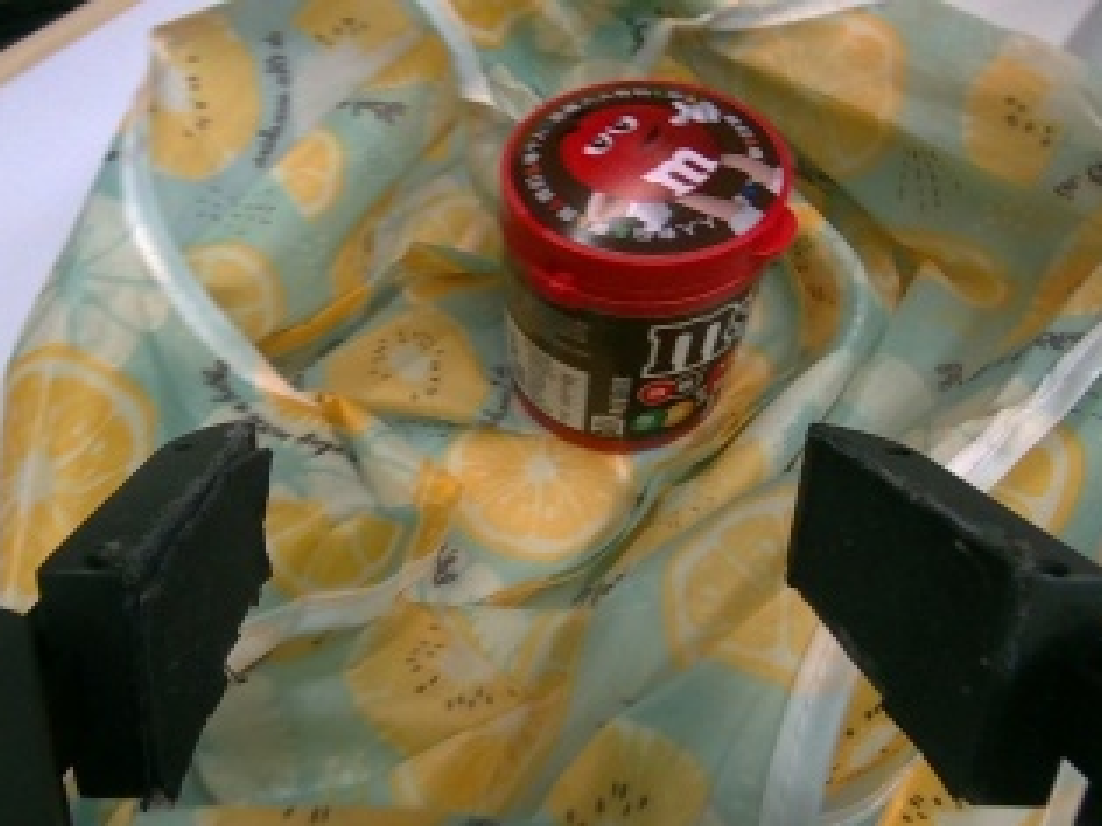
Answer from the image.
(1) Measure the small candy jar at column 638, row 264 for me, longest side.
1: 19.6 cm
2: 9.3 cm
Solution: 2: 9.3 cm
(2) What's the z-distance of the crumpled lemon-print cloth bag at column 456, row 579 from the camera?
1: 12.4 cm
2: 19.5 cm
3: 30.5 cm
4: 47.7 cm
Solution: 2: 19.5 cm
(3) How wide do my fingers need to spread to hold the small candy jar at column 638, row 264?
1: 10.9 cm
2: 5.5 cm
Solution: 2: 5.5 cm
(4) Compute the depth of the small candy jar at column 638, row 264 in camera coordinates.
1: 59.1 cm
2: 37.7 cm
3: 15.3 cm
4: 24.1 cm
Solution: 3: 15.3 cm
